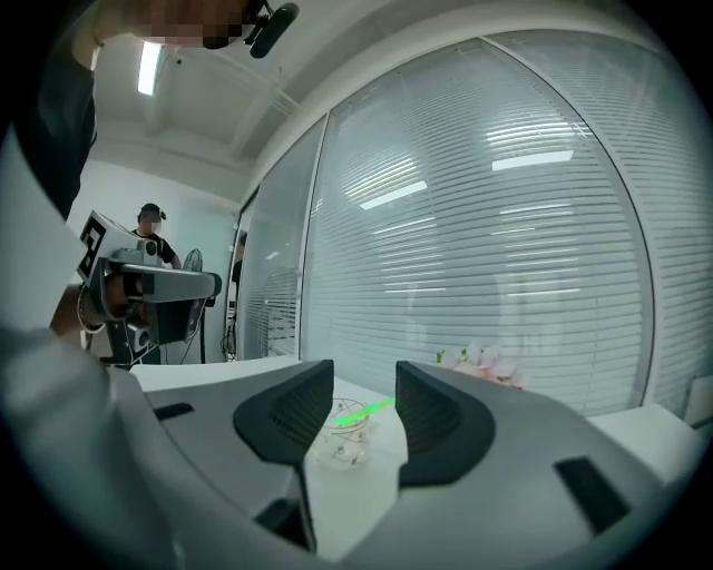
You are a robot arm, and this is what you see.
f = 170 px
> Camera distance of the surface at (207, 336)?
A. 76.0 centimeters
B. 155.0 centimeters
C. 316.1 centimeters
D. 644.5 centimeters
B
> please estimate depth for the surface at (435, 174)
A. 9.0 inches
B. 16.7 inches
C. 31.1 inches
B
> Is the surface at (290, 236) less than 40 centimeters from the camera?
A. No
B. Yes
A
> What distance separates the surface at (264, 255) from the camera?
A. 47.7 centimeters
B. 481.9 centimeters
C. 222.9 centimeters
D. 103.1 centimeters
D
